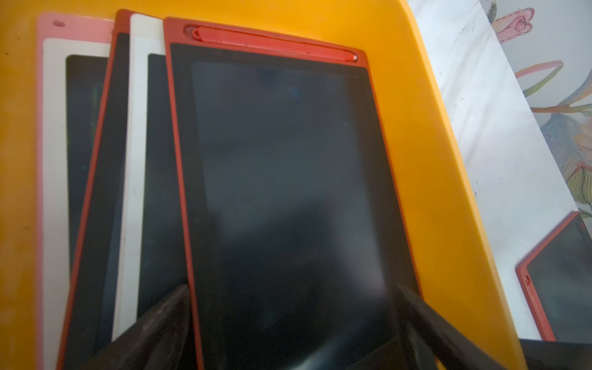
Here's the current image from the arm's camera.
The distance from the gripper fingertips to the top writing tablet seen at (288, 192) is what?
It's 52 mm.
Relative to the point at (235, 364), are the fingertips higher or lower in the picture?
The fingertips are higher in the picture.
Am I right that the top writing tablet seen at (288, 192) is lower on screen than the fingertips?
No.
